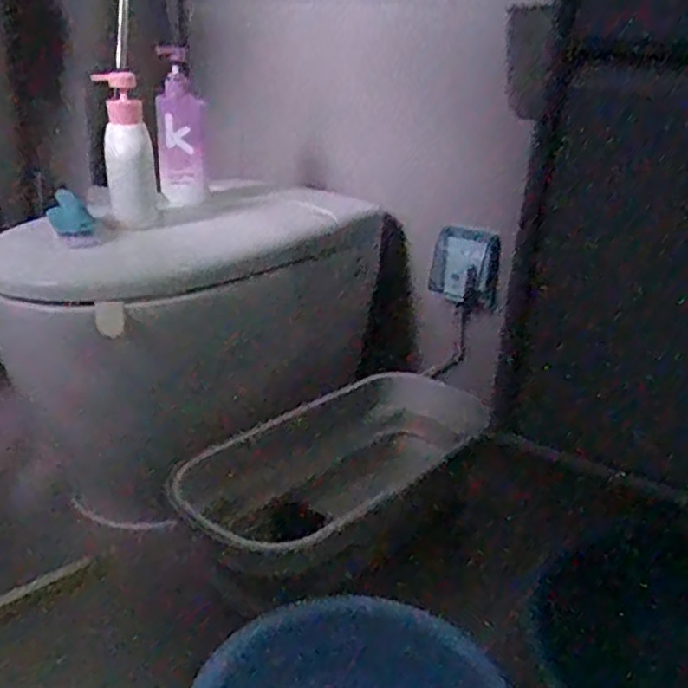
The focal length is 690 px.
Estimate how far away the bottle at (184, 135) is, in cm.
113.0
